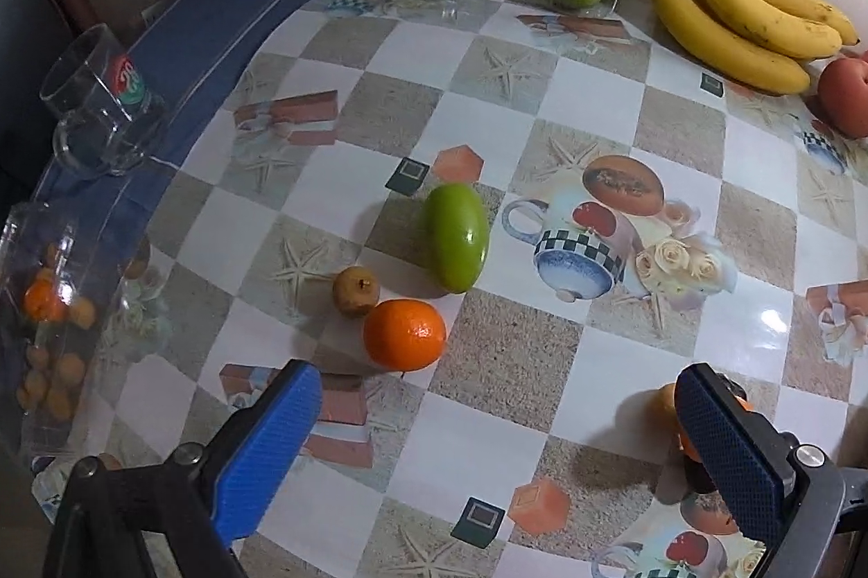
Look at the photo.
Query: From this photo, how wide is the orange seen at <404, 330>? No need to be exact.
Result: 39 millimeters
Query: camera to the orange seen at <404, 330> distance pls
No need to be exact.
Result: 183 millimeters
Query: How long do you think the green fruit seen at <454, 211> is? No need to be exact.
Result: 55 millimeters
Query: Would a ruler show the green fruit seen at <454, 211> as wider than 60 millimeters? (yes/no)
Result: no
